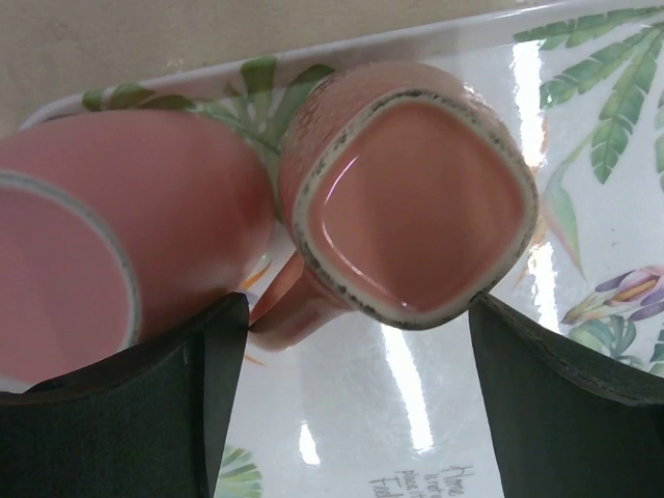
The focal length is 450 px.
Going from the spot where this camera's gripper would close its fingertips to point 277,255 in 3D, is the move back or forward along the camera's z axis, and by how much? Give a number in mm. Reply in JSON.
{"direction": "forward", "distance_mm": 61}

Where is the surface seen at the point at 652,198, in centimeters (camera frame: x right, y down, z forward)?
(14.8, -2.4, 19.8)

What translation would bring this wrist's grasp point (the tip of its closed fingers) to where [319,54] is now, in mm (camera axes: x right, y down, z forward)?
(-14, -92, 24)

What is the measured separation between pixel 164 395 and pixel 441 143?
0.075 m

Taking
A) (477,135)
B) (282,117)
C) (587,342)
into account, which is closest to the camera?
(477,135)

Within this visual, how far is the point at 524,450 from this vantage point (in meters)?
0.098

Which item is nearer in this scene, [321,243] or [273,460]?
[321,243]

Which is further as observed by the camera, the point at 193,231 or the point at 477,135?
the point at 193,231

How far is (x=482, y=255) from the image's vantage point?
9.9 cm

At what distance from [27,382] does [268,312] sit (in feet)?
0.217

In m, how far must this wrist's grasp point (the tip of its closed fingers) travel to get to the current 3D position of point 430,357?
0.093

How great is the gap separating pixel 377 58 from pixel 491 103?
5.2cm

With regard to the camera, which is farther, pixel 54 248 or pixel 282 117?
pixel 282 117

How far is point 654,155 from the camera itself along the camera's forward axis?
19.2 centimetres

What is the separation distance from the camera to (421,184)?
0.095 metres

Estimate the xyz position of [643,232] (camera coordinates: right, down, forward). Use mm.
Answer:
(148, -8, 203)

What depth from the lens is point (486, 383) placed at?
5.06 inches

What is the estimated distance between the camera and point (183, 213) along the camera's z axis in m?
0.124

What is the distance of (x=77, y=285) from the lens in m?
0.104

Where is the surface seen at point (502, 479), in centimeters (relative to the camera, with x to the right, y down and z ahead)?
(4.5, 6.1, 11.5)

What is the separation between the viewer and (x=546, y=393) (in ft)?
0.283

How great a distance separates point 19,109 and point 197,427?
0.171m

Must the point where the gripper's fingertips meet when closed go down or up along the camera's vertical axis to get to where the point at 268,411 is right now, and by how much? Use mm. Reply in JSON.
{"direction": "down", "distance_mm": 67}

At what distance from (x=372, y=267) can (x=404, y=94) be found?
0.121 ft

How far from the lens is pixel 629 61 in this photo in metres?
0.181

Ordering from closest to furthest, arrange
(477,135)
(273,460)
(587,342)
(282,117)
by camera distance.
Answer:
1. (477,135)
2. (282,117)
3. (587,342)
4. (273,460)

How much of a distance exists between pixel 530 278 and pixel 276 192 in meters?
0.126
